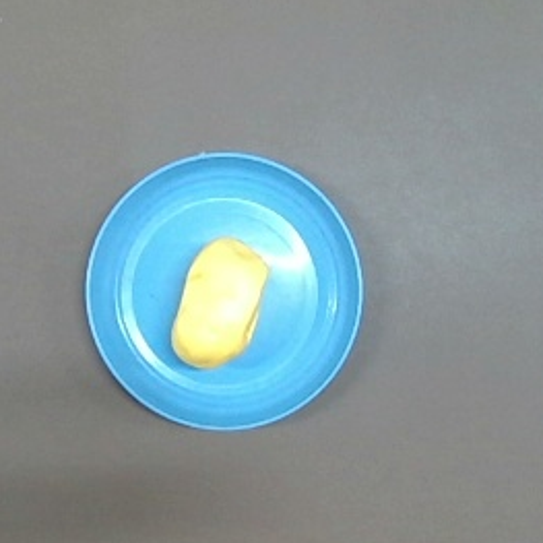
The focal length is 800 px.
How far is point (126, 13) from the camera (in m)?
0.577
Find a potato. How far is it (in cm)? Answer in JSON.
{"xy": [219, 304], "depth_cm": 54.2}
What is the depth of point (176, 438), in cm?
60.5
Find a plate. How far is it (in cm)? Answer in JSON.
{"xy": [129, 356], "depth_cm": 58.7}
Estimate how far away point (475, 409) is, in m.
0.603
